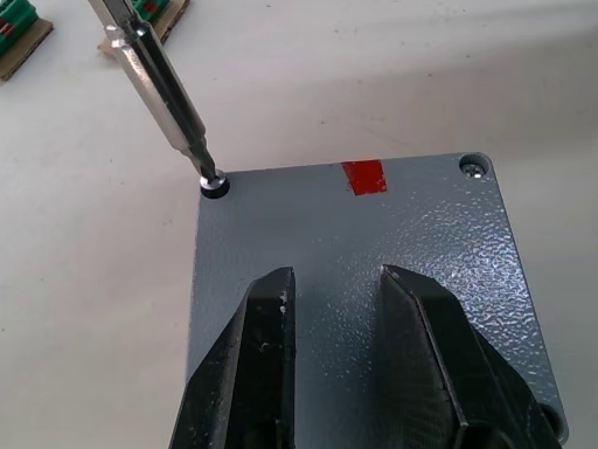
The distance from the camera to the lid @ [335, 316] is 0.100 meters.
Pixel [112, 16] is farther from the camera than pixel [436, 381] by 0.023 meters.
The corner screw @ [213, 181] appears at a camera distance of 0.120 meters.
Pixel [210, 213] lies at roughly 0.117 meters from the camera.
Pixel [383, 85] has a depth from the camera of 0.220 meters.
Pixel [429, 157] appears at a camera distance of 0.120 meters.
